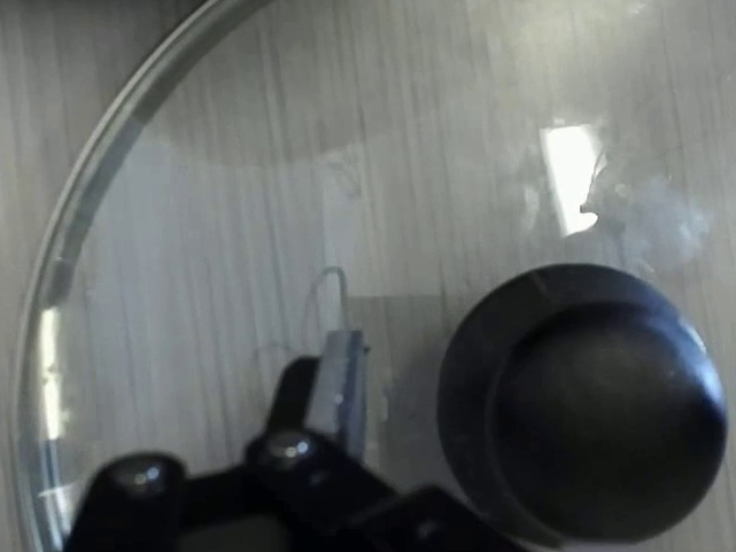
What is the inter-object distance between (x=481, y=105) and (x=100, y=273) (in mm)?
106

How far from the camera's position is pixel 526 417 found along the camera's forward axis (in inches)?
6.33

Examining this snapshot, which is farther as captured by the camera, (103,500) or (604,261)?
(604,261)

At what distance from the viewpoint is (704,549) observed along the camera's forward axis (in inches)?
8.27

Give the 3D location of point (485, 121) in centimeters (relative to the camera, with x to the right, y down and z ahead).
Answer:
(3.0, -4.0, 21.6)

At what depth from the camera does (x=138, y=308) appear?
0.216 metres

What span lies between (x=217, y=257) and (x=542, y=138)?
8.9 centimetres

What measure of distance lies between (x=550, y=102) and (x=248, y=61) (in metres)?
0.079

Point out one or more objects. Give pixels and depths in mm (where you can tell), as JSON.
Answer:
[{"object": "black knob", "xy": [605, 414], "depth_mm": 159}, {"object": "glass lid", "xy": [485, 199]}]

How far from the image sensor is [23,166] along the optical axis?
21.8 centimetres

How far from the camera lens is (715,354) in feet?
0.694

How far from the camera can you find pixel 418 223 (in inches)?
8.49

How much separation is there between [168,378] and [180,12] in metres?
0.093

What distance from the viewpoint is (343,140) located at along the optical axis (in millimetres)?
217

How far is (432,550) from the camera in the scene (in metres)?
0.090

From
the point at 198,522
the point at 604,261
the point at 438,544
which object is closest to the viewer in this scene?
the point at 438,544

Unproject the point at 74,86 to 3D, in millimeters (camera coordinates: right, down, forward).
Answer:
(-74, -48, 219)

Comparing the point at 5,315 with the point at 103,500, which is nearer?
the point at 103,500
